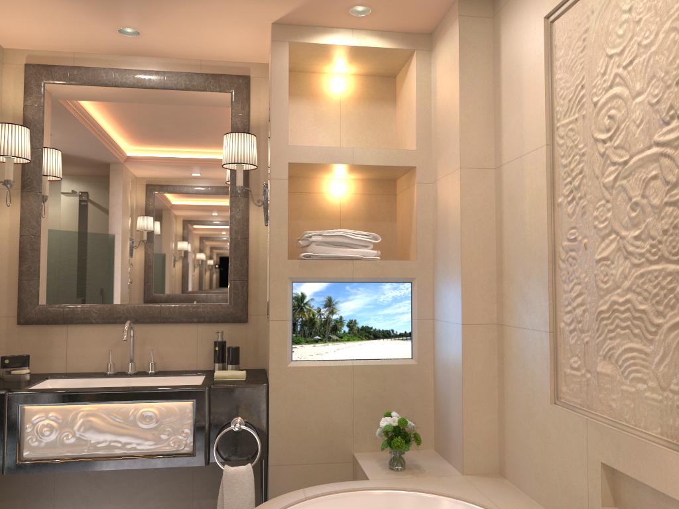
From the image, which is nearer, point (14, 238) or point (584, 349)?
point (584, 349)

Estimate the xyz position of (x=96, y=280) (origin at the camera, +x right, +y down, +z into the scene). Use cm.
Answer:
(-123, 13, 298)

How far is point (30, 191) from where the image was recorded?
115 inches

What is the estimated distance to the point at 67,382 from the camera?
282cm

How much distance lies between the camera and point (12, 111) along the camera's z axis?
2.98m

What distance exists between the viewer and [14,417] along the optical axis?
240 centimetres

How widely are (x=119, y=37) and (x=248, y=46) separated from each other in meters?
0.62

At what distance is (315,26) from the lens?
108 inches

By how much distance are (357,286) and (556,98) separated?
1.19 metres

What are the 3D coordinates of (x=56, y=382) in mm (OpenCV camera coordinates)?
(-1358, 615, 2818)

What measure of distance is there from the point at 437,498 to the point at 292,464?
0.73 metres

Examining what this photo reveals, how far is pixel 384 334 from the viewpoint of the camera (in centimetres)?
273

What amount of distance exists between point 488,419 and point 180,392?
129 cm

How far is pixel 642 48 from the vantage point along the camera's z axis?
61.7 inches

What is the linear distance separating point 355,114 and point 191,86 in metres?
0.88

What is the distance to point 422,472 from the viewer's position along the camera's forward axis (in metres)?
2.38

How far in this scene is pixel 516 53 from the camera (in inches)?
88.5

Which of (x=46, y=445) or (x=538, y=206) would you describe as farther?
(x=46, y=445)

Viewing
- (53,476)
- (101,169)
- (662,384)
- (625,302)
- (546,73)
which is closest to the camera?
(662,384)

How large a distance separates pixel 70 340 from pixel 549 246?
7.64 feet

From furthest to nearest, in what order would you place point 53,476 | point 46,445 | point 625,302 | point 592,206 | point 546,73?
point 53,476 > point 46,445 > point 546,73 > point 592,206 > point 625,302

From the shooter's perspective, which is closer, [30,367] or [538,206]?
[538,206]

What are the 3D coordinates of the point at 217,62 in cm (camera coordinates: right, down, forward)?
(-65, -103, 315)
